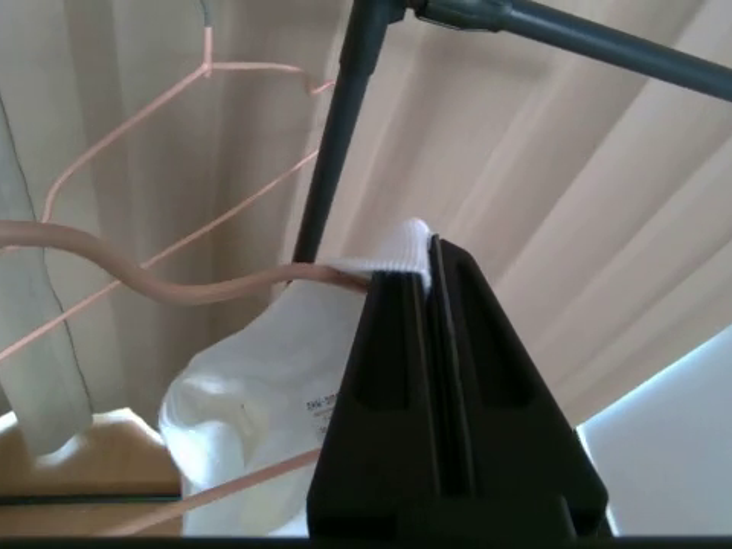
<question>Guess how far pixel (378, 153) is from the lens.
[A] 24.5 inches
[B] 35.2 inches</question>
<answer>A</answer>
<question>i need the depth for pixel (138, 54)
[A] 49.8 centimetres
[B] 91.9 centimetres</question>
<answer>A</answer>
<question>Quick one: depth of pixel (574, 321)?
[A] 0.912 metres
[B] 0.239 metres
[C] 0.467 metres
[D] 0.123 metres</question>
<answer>A</answer>
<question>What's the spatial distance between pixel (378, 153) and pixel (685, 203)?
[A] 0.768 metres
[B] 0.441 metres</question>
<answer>B</answer>
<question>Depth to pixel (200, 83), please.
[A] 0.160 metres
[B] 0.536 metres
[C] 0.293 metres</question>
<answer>B</answer>
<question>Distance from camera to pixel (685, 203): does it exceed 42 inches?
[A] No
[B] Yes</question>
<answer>A</answer>
